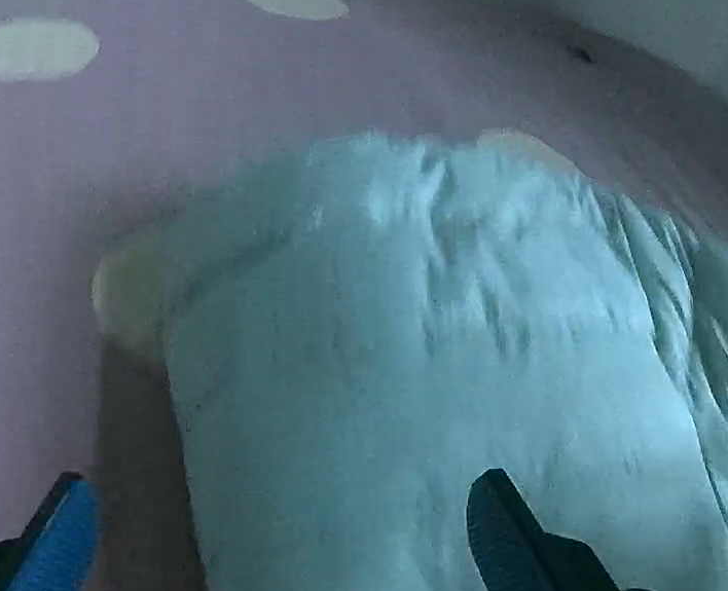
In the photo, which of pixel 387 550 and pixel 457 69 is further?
pixel 457 69

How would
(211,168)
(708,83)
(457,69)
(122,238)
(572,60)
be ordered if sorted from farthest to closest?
(708,83) > (572,60) > (457,69) > (211,168) > (122,238)

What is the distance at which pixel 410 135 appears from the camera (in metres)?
0.44

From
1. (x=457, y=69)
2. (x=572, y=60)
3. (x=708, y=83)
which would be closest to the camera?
(x=457, y=69)

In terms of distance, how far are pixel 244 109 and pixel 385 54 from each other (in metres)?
0.18

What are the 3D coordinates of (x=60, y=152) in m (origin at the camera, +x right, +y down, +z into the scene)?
(-0.169, -0.083, 0.325)

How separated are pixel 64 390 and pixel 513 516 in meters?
0.20

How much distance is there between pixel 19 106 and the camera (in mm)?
345

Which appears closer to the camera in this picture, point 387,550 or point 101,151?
point 387,550

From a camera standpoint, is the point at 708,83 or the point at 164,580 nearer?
the point at 164,580

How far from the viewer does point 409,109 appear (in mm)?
468

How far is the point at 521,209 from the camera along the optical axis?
24.2 cm

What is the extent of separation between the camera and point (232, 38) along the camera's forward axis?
0.47 m

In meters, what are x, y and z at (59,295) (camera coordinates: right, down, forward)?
(-0.135, -0.001, 0.262)

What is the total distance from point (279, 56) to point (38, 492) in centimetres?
38.1

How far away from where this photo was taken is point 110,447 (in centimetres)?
22.2

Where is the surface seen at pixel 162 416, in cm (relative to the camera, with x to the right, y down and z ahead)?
(-7.9, 4.8, 23.9)

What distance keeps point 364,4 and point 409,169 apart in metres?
0.45

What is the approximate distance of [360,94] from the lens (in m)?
0.46

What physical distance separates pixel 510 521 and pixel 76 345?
20.9cm

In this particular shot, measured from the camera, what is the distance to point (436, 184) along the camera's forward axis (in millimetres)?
240

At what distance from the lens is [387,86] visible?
0.48 metres

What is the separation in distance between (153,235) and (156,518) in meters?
0.15
